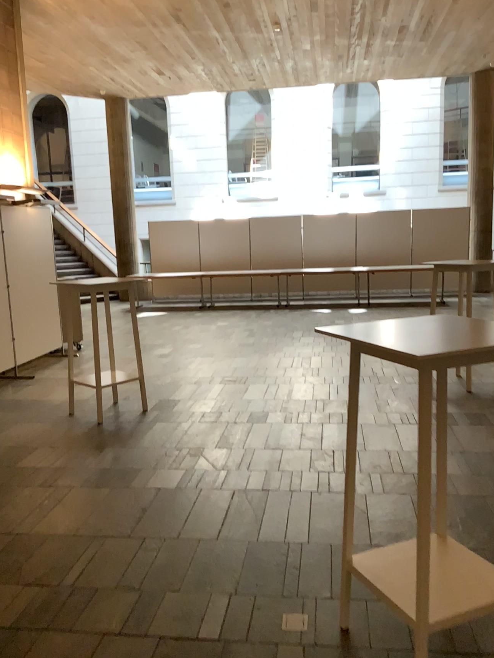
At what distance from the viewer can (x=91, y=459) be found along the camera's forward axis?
4.28 meters

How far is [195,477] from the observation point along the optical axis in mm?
3920

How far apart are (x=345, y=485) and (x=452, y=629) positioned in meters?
0.66

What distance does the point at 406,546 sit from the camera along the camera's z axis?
2501 mm

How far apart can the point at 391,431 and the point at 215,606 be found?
7.98ft

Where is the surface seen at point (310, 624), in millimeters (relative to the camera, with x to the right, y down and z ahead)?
(250, 1157, 2418)

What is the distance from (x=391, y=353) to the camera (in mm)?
2005

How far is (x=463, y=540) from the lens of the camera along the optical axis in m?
3.02

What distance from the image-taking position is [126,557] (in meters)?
2.96

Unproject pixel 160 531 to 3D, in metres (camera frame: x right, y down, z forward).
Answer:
(-0.45, 1.06, 3.21)

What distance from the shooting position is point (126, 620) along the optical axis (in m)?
2.47

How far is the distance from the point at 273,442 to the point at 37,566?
2017 mm

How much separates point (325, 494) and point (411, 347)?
73.5 inches

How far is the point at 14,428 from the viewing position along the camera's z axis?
4983 millimetres

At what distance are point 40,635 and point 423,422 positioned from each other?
1.69m

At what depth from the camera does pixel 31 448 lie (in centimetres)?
452

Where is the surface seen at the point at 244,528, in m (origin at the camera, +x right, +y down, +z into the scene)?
(-0.01, 1.04, 3.21)
